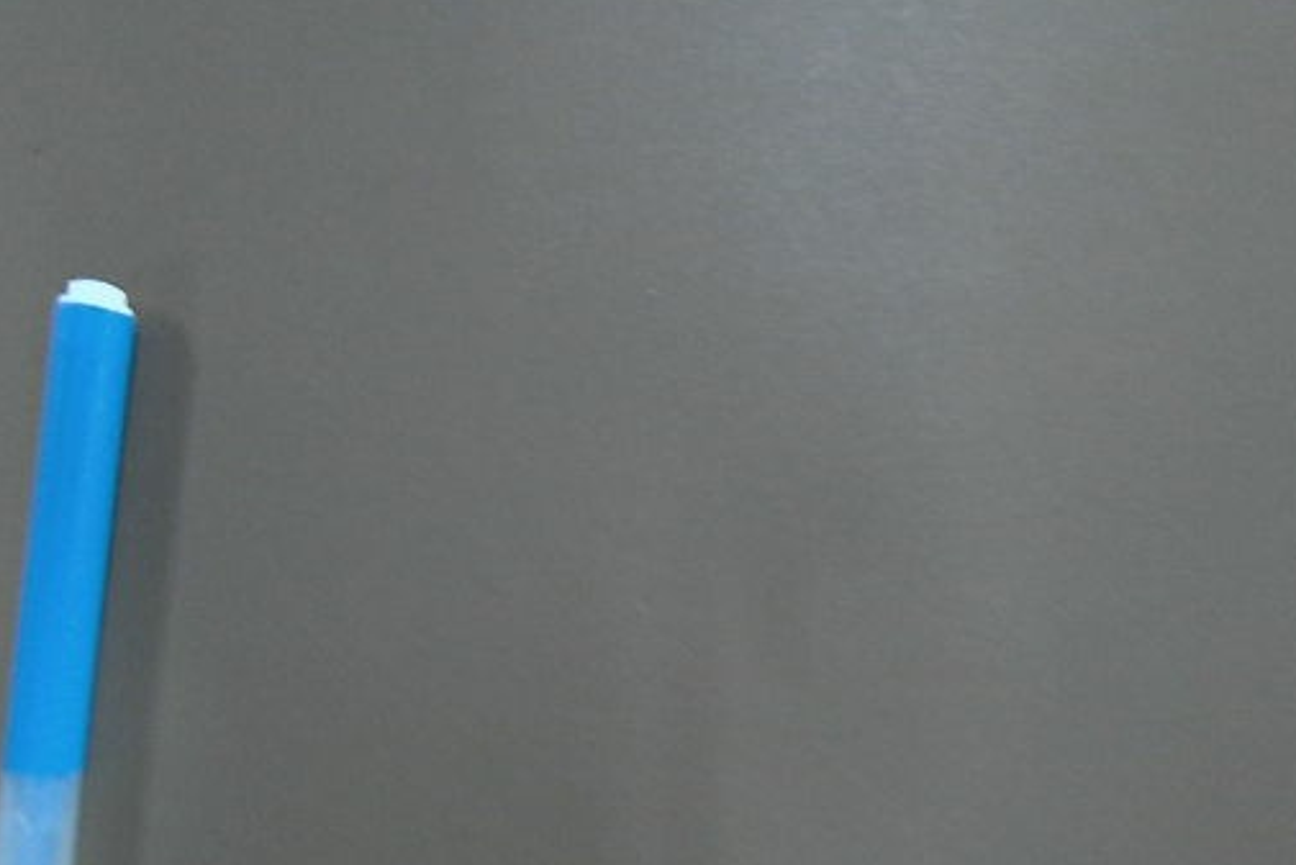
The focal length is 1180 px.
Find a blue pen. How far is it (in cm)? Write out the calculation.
Location: (91, 347)
Opposite edges: (18, 622), (100, 631)
Span in the image = sqrt((100 - 18)^2 + (631 - 622)^2) = 82 px
Actual span ≈ 1.7 cm
Distance from the camera = focal length * actual span / span in the image = 1180 * 1.7 / 82 = 24.5 cm
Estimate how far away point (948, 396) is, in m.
0.260
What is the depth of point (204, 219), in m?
0.268
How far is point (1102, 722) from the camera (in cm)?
25.1
